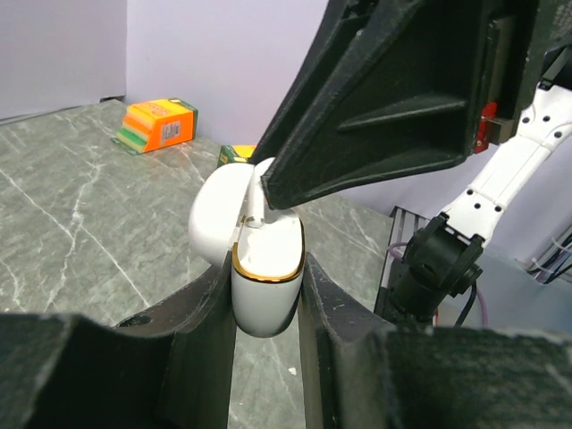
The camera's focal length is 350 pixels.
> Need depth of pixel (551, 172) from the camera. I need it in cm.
62.4cm.
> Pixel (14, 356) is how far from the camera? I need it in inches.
The depth is 1.3in.
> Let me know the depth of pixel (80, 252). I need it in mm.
Depth: 441mm.
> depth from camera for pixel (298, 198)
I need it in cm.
Estimated at 12.9cm.
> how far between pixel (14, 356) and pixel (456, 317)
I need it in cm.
Just about 58.9cm.
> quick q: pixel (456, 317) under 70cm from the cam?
Yes
